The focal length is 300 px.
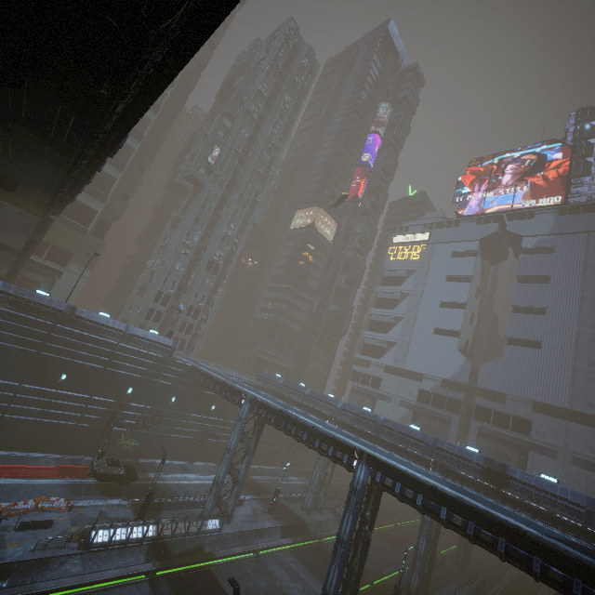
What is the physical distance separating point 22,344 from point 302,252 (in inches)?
2200

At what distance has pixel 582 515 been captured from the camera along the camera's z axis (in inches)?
882

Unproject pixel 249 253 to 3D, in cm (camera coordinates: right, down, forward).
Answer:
(-1257, -1160, 7812)

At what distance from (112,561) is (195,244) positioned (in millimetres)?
43222

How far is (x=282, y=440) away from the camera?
51.3 meters

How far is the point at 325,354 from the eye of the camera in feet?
251

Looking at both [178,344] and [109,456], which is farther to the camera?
[178,344]

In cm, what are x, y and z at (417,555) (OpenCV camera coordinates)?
(1138, 2439, 2812)

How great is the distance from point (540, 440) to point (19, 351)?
66.2 meters

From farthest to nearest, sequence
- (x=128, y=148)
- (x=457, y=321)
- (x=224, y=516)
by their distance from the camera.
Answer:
(x=457, y=321) → (x=128, y=148) → (x=224, y=516)

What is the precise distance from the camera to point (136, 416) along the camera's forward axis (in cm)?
3478

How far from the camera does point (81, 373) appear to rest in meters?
31.0

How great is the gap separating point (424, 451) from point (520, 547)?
55.9 ft

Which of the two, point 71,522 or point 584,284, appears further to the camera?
point 584,284

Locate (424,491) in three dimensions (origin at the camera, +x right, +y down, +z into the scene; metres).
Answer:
(7.31, 11.17, 17.14)

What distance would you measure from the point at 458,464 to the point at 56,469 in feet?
120

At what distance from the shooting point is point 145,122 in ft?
161

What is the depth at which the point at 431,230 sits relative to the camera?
71750 millimetres

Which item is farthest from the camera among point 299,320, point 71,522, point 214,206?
point 299,320

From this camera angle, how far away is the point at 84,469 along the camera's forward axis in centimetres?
2750

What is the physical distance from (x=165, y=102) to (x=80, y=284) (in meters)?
35.2

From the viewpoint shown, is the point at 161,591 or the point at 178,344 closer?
the point at 161,591

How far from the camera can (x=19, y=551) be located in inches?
701
